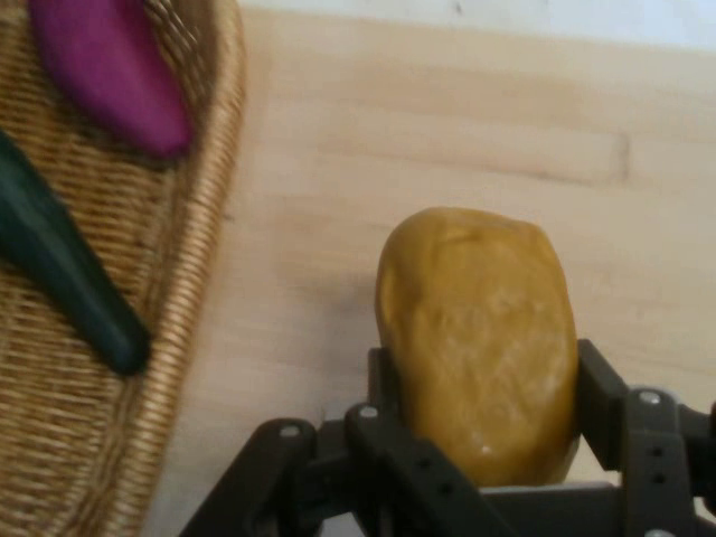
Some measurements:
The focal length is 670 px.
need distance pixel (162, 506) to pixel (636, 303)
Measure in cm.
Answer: 19.5
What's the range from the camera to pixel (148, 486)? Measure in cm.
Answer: 21.4
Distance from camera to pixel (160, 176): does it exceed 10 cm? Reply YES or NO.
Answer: YES
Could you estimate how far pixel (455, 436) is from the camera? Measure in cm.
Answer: 14.6
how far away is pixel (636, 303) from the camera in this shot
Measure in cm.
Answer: 26.2
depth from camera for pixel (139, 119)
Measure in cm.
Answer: 27.5
